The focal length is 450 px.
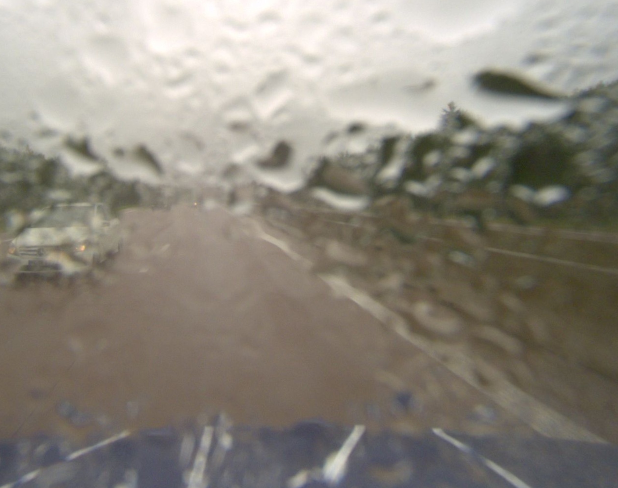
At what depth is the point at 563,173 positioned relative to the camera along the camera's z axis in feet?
156

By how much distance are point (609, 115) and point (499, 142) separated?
13181 mm

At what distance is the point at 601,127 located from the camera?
216 feet

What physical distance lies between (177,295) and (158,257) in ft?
16.9

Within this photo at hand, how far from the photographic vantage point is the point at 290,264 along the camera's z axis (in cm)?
1101

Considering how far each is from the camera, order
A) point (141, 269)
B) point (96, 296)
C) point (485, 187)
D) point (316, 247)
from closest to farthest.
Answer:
point (96, 296) → point (141, 269) → point (316, 247) → point (485, 187)

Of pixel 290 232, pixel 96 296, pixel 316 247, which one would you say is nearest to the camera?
pixel 96 296

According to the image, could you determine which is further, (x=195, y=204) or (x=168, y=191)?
(x=195, y=204)

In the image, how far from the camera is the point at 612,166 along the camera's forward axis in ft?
180

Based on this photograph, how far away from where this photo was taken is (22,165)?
54146 millimetres

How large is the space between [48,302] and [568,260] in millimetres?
8400

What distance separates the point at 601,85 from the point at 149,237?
248 feet

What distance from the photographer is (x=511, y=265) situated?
927cm

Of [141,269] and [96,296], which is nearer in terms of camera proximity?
[96,296]

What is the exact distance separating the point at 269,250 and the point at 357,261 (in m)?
4.17

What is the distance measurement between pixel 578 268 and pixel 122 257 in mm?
9546

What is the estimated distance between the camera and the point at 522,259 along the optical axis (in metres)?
8.99

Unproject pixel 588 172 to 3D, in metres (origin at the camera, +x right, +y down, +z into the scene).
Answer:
(29.80, -8.40, 57.86)

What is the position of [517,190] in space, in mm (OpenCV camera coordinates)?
(24653, -6974, 62949)

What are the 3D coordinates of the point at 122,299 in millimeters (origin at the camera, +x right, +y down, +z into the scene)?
(-3204, 964, 7104)

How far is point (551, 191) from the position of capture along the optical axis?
49.1m

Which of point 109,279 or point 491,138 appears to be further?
point 491,138

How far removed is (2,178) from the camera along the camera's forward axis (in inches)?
1782
